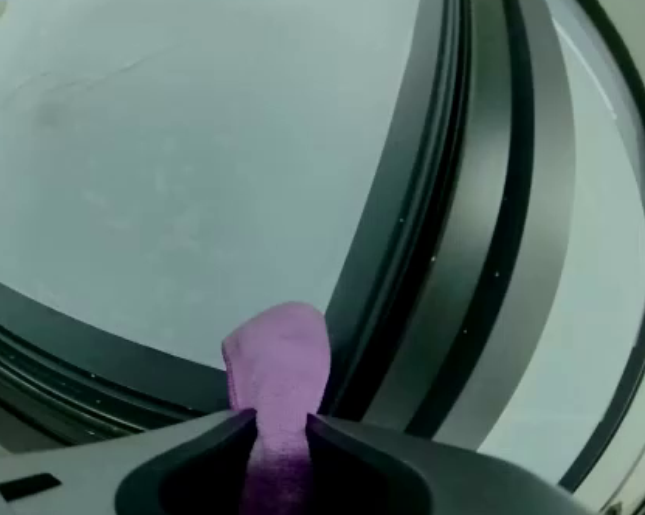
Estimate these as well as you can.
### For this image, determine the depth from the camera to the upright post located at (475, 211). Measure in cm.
9.3 centimetres.

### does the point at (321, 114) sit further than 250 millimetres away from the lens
No

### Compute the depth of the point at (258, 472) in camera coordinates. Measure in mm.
Somewhere near 72 millimetres.

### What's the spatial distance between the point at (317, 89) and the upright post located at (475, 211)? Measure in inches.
5.3 inches or so.

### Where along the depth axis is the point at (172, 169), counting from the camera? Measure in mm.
Around 139 millimetres.

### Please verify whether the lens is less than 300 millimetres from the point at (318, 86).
Yes

